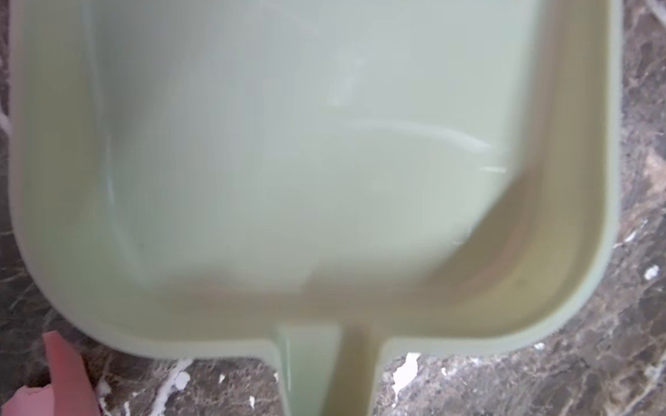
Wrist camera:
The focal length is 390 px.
point (x=642, y=39) vs point (x=381, y=47), which is further away
Reply in plain English. Point (x=642, y=39) sits farther back.
Estimate depth: point (x=651, y=236). Reply in plain English. It's 149 mm away.
Measure how far point (x=381, y=47) and point (x=651, y=236) are from each other. Reply in plain English. Just about 126 mm.
Quick check: how far is point (x=642, y=39) from point (x=658, y=174)? Reply in plain English. Straight line: 45 mm.
Depth to point (x=26, y=279), please. Reply in plain English. Looks like 157 mm.
I want to know how far point (x=658, y=174) is from the camera. Reply in plain English. Depth: 146 mm.
